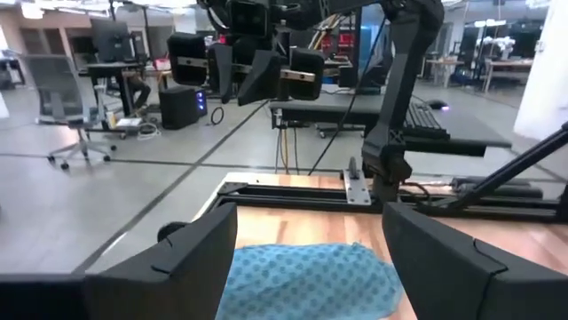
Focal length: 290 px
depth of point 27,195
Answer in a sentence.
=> Looking through the camera, point 27,195 is about 249 cm away.
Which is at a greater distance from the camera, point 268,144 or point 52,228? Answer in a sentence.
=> Looking at point 268,144 and point 52,228, the one further back is point 268,144.
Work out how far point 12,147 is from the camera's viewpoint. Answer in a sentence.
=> From the lens, point 12,147 is about 354 cm away.
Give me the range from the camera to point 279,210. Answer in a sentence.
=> From the lens, point 279,210 is about 63 cm away.
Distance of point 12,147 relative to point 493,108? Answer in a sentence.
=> A straight line from point 493,108 to point 12,147 would be 694 cm long.
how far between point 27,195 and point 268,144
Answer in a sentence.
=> The distance separating point 27,195 and point 268,144 is roughly 241 cm.
